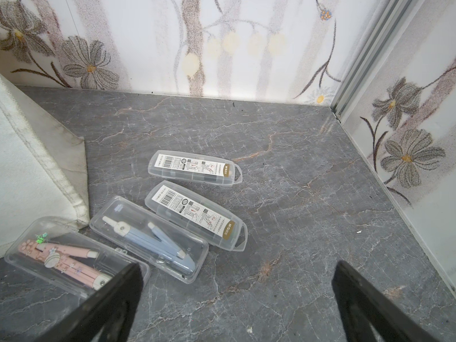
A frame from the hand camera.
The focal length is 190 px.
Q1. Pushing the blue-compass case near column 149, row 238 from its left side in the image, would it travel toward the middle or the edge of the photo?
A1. The middle.

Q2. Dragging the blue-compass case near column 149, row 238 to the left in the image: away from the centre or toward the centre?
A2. Away from the centre.

